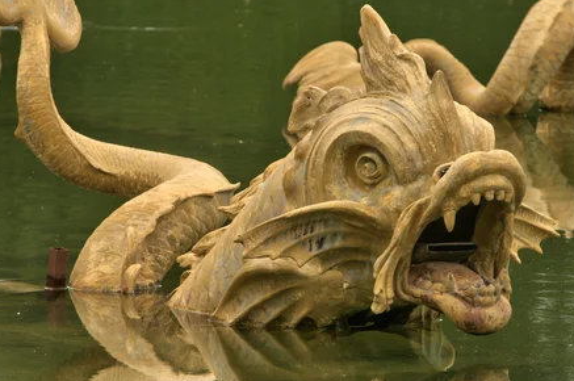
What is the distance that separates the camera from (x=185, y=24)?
22363 mm

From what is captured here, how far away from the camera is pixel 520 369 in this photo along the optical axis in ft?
24.4

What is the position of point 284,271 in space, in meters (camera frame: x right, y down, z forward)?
(-0.01, 0.31, 7.72)

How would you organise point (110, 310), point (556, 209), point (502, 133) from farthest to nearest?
1. point (502, 133)
2. point (556, 209)
3. point (110, 310)

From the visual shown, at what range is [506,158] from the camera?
7043 mm

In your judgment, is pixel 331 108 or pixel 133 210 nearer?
pixel 331 108

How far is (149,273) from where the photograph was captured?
904 cm

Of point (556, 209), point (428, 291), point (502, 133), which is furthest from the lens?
point (502, 133)

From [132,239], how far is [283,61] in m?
10.4

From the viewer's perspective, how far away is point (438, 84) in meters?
7.32

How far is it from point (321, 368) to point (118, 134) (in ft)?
23.4

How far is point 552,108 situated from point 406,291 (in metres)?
9.77

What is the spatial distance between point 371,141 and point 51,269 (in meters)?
2.19

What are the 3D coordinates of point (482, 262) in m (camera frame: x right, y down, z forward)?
(0.73, 0.27, 7.38)

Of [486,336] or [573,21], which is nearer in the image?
[486,336]

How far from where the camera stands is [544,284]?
909 centimetres

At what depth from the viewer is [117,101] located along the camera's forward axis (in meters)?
16.2

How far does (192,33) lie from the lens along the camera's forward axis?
21453mm

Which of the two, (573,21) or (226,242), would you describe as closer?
(226,242)

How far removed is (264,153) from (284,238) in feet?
19.8

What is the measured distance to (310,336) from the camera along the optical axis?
792 cm

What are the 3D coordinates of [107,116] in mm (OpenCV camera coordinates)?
(-1394, -575, 15379)

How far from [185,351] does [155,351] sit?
13 cm
